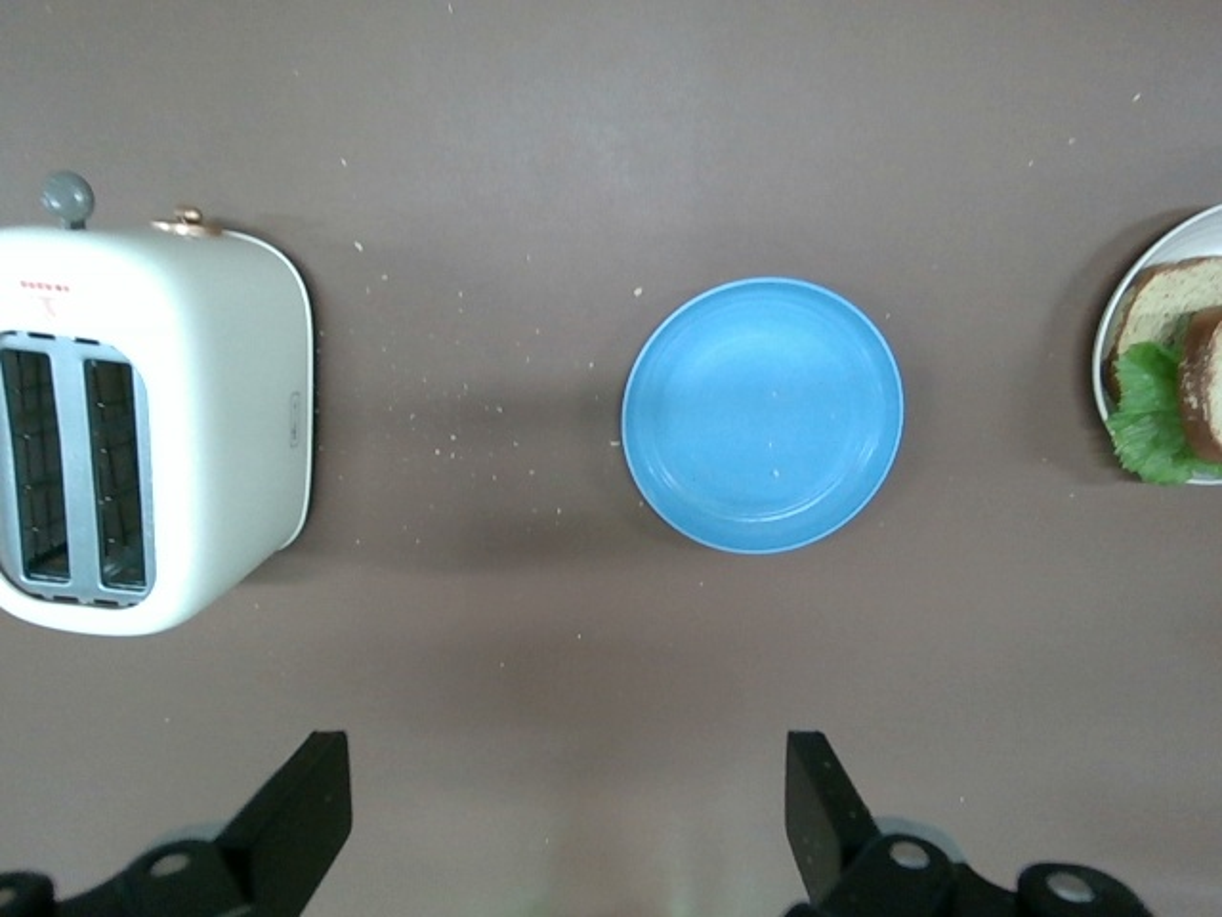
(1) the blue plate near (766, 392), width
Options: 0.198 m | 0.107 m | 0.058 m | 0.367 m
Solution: 0.198 m
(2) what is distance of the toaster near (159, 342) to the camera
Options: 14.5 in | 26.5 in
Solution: 14.5 in
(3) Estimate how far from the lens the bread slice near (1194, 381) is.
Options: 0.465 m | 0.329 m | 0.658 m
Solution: 0.465 m
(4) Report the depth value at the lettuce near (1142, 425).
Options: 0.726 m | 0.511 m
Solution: 0.511 m
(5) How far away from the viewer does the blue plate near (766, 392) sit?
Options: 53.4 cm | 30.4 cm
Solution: 53.4 cm
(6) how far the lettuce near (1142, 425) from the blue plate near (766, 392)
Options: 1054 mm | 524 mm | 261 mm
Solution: 261 mm
